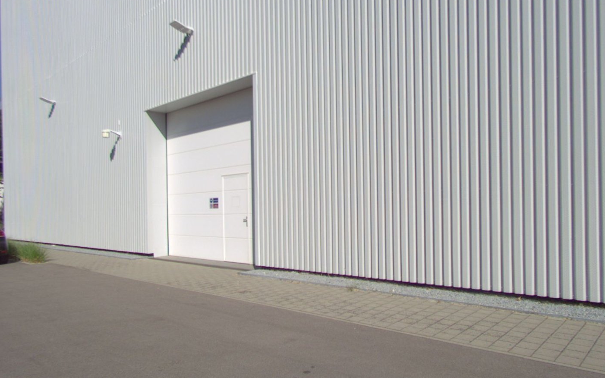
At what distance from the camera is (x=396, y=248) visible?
720 cm

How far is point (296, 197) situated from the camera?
8804mm

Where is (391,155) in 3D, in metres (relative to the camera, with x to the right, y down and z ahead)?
(1.52, -0.54, 7.30)

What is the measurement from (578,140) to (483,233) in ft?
5.58

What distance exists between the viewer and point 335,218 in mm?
8086

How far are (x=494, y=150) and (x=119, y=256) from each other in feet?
38.9

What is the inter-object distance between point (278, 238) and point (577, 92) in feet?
19.4

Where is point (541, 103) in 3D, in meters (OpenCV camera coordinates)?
(3.20, -1.11, 5.72)

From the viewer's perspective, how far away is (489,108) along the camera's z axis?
6201 millimetres

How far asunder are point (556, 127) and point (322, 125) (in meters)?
4.05

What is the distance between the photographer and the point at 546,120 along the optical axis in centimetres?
572

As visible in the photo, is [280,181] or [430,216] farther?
[280,181]

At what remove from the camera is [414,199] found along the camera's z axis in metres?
6.95

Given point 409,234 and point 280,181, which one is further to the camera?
point 280,181

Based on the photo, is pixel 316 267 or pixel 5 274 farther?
pixel 5 274

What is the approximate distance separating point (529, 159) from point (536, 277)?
1.55 meters

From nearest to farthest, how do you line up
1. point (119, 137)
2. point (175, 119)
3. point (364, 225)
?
point (364, 225) < point (175, 119) < point (119, 137)

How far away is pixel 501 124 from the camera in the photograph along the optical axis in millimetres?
6081

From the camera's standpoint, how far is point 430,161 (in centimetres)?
682

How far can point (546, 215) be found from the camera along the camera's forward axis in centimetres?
563

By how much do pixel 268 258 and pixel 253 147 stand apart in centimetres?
290

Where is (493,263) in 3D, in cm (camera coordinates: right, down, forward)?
(275, 104, 610)

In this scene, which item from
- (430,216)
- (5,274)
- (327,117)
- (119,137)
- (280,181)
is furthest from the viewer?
(119,137)
